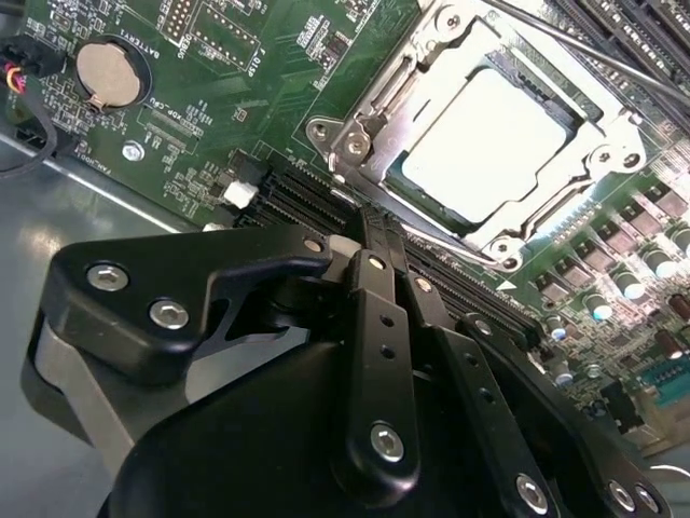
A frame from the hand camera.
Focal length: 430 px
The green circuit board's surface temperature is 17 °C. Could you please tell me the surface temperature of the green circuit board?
17 °C
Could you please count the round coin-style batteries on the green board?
There is one round coin-style battery on the board.
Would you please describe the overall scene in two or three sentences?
A black mechanical hand with jointed fingers reaches over a green computer motherboard. The board has a metal-framed processor area, long dark memory slots and many small electronic components. A grey metal surface is visible along the left side.
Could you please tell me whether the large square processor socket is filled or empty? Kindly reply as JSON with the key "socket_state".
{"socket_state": "filled"}
Which has more distance from the camera: the spot at (638, 460) or the point near (394, 108)?
The spot at (638, 460)
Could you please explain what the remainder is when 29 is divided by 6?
The remainder is 5, because 6 times 4 is 24 and 29 minus 24 is 5.
